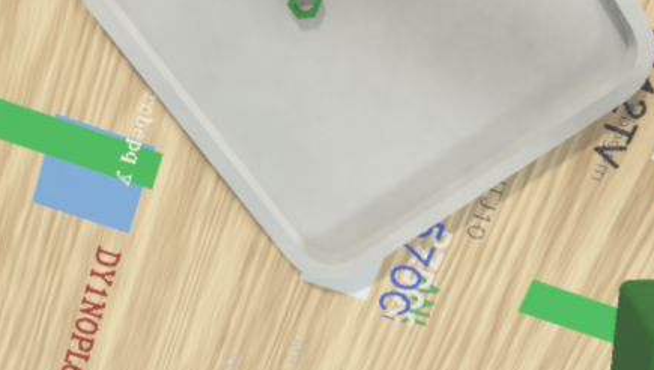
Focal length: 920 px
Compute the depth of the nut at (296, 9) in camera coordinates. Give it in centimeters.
~38.5 centimeters
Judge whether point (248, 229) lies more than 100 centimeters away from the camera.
no
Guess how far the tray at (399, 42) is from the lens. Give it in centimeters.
~39.6 centimeters
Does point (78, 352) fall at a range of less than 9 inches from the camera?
no
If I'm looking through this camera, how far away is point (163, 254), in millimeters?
~432 millimeters
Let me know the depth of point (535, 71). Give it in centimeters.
~40.0 centimeters
